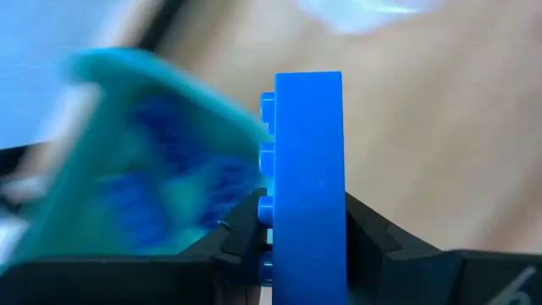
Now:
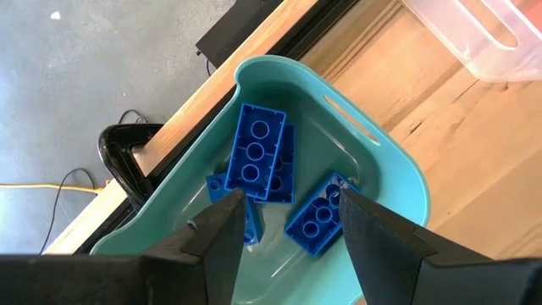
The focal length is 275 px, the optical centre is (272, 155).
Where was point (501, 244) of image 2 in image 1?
[393, 184]
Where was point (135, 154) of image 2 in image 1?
[9, 183]
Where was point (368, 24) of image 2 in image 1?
out of view
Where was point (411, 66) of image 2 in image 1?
[273, 33]
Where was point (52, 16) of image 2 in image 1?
out of view
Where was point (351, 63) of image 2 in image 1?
[215, 40]
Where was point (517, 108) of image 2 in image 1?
[377, 55]
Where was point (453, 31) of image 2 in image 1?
out of view
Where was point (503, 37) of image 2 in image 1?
out of view
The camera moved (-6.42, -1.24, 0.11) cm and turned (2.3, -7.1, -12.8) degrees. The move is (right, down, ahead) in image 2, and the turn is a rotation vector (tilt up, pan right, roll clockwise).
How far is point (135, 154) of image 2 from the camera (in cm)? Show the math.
Same point in image 1: (9, 183)
Lens distortion: small
Without the rotation = (9, 183) rotated by (-2.3, 7.1, 12.8) degrees = (66, 141)
Disparity in x = 66 − 135 = -69 px
Pixels from centre = 66 − 272 = -206 px
Depth = (focal length × move right − pixels from centre × move ahead) ÷ disparity = (275 × (-6.42) − (-206) × 0.11) ÷ (-69) = (-1765.5 − (-22.66)) ÷ (-69) = -1742.84 ÷ (-69) = 25.3 cm
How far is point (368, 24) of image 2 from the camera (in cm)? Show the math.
Same point in image 1: out of view, so can't triangulate
Depth by eye ≈ 22.3 cm
